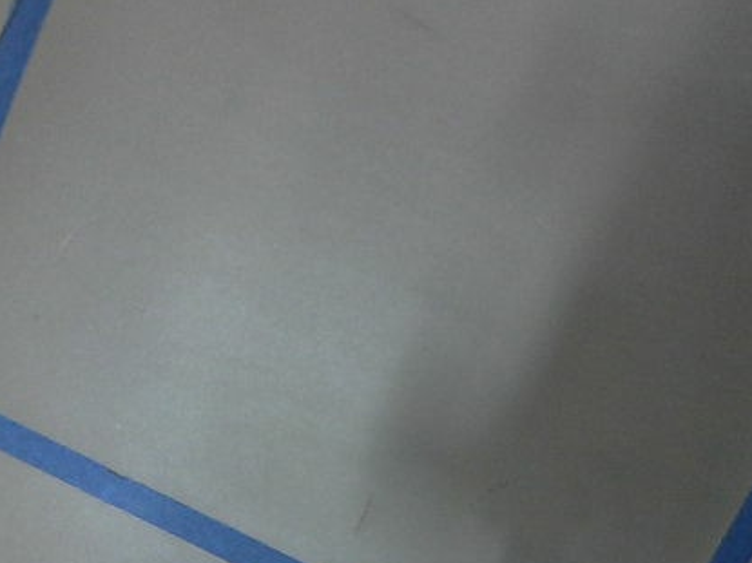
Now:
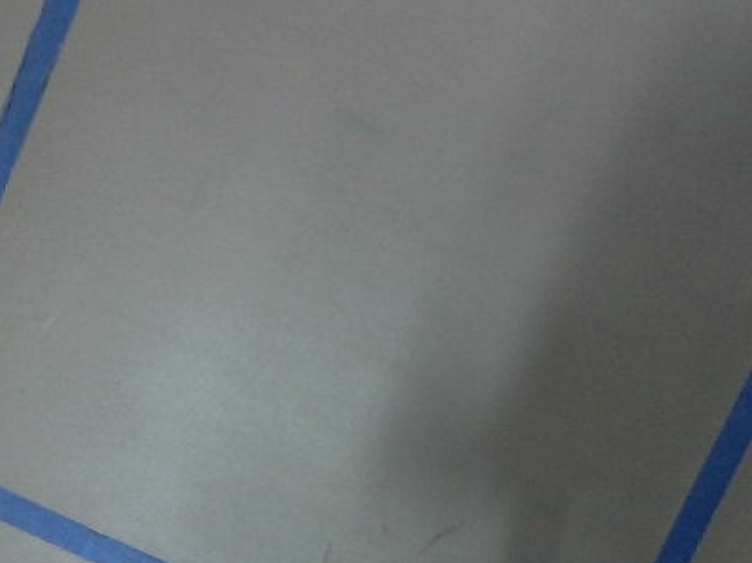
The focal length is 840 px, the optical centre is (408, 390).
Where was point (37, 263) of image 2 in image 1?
[53, 174]
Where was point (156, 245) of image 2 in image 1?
[185, 156]
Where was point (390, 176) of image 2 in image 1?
[451, 81]
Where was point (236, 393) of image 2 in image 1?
[271, 326]
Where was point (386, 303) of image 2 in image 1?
[442, 228]
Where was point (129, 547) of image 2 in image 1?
[152, 491]
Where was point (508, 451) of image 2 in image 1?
[572, 400]
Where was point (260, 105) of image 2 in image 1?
out of view
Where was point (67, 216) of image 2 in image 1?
[87, 121]
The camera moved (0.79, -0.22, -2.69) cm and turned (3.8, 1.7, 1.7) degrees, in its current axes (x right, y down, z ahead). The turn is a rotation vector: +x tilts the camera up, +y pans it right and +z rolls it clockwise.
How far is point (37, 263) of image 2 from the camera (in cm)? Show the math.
In image 1: (53, 174)
Lens distortion: small
With the camera's turn undone = (53, 174) rotated by (-3.8, -1.7, -1.7) degrees = (23, 241)
Disparity in y = 241 - 263 = -22 px
Pixels from centre = 241 - 390 = -149 px
Depth = (focal length × move down - pixels from centre × move ahead) / disparity = (840 × (-0.22) - (-149) × (-2.69)) / (-22) = (-184.8 - 400.81) / (-22) = -585.61 / (-22) = 26.6 cm
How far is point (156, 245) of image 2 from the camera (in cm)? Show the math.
In image 1: (185, 156)
Lens distortion: small
With the camera's turn undone = (185, 156) rotated by (-3.8, -1.7, -1.7) degrees = (156, 220)
Disparity in y = 220 - 245 = -25 px
Pixels from centre = 220 - 390 = -170 px
Depth = (focal length × move down - pixels from centre × move ahead) / disparity = (840 × (-0.22) - (-170) × (-2.69)) / (-25) = (-184.8 - 457.3) / (-25) = -642.1 / (-25) = 25.7 cm
